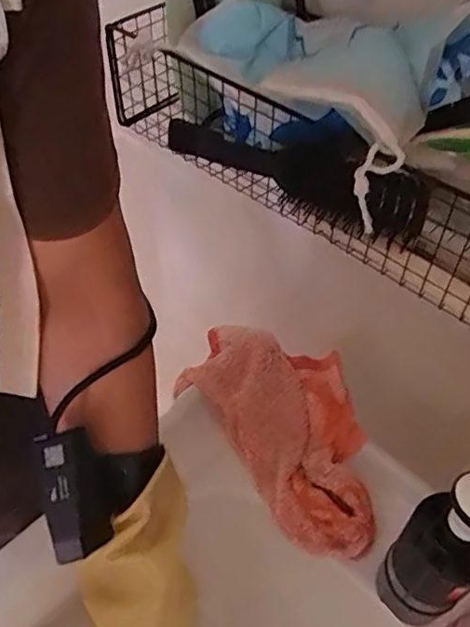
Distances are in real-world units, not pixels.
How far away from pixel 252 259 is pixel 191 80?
0.28 metres

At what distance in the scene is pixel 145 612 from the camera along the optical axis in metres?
0.36

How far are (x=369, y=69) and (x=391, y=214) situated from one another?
82 millimetres

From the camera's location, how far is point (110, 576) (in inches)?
14.90

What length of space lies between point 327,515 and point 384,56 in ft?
1.05

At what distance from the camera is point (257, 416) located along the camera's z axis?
0.49m

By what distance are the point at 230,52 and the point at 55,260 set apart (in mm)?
166

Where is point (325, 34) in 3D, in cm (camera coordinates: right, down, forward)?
(5.4, -16.7, 34.9)

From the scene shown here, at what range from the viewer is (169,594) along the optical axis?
1.196ft

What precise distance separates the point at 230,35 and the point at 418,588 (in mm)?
364

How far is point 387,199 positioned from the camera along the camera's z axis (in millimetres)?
339

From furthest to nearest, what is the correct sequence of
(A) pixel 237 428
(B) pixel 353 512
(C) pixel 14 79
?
(A) pixel 237 428, (B) pixel 353 512, (C) pixel 14 79

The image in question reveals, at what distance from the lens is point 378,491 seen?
47.9 cm

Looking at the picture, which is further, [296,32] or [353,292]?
[353,292]

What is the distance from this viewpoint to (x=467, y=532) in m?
0.31

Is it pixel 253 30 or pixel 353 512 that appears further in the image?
pixel 353 512

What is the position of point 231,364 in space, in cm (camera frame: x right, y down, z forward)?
(-0.3, 4.5, 52.7)

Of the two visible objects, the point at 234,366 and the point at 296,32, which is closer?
the point at 296,32

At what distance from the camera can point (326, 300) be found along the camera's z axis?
23.37 inches

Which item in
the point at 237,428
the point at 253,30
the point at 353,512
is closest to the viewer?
the point at 253,30

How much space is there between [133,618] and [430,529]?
0.607 feet

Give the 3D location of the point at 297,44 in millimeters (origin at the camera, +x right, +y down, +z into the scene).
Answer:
(39, -169, 366)

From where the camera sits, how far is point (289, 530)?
46.7 centimetres
